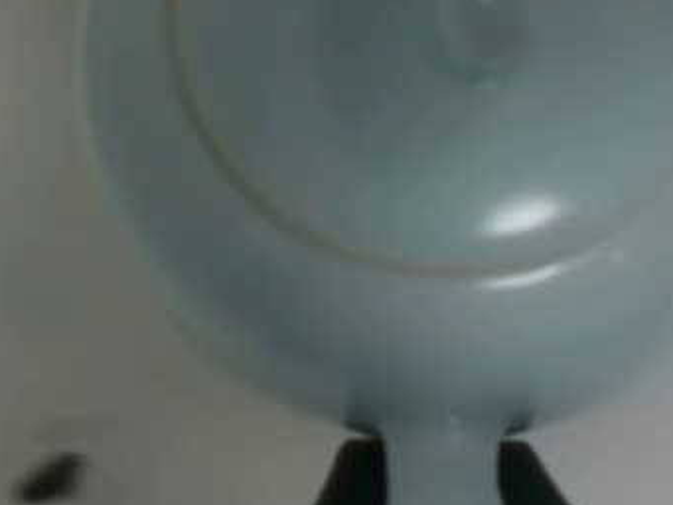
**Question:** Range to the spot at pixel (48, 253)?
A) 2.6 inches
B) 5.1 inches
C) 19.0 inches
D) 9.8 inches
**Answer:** D) 9.8 inches

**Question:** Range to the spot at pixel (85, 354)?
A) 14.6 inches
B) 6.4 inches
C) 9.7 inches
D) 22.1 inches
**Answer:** C) 9.7 inches

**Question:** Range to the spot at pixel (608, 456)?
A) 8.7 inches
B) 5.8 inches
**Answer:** A) 8.7 inches

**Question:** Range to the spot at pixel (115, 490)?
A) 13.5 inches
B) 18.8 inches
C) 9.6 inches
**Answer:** C) 9.6 inches

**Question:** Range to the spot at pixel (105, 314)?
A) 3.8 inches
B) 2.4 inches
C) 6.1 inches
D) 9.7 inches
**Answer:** D) 9.7 inches

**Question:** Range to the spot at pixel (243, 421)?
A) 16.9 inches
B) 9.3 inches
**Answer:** B) 9.3 inches

